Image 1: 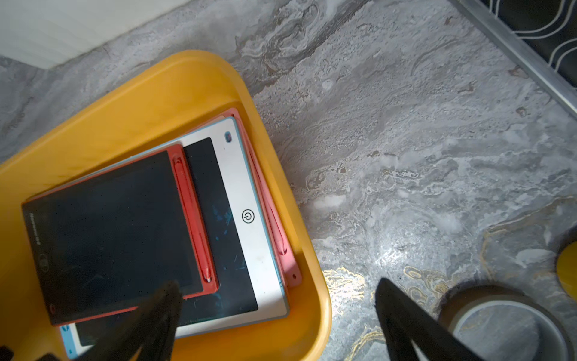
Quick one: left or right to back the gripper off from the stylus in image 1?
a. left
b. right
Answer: b
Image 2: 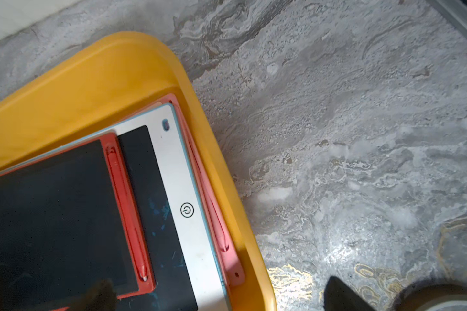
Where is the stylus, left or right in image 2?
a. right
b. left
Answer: b
